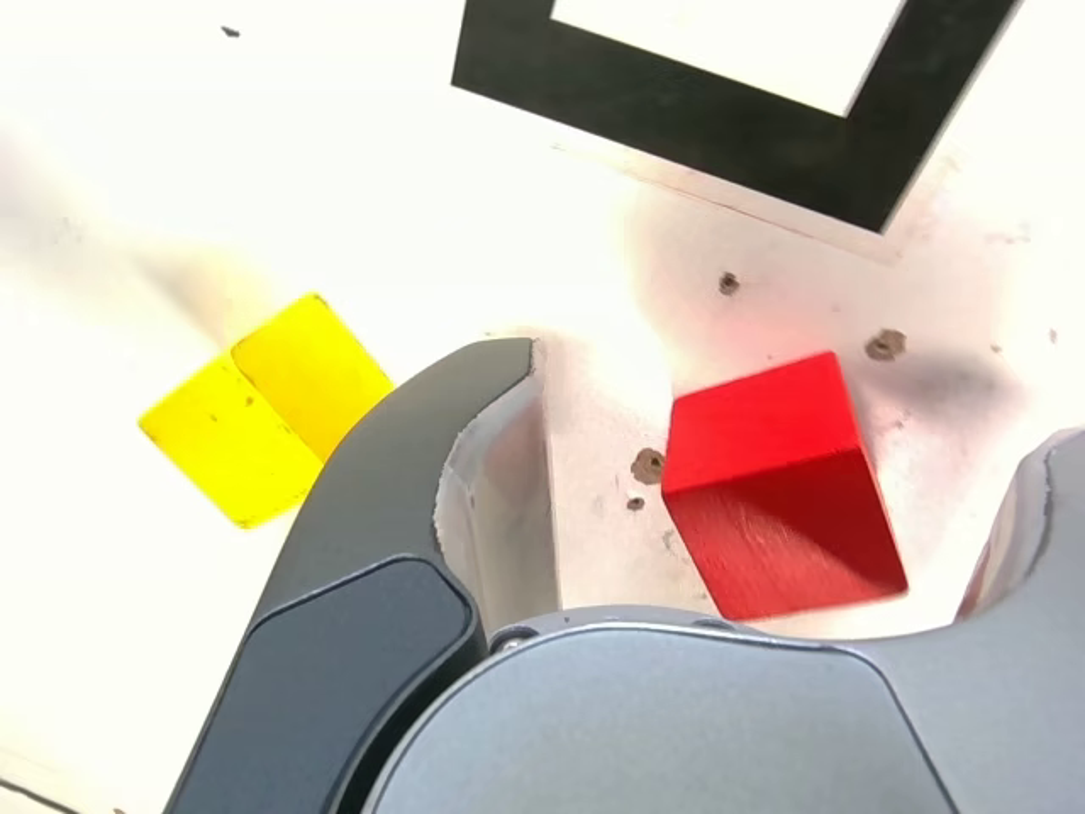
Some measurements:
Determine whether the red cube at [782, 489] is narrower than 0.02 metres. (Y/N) N
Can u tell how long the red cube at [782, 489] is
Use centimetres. Around 5.4 centimetres, longest side.
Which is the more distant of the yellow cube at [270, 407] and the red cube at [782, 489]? The yellow cube is deeper.
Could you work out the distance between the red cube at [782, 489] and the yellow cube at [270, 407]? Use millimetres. It comes to 112 millimetres.
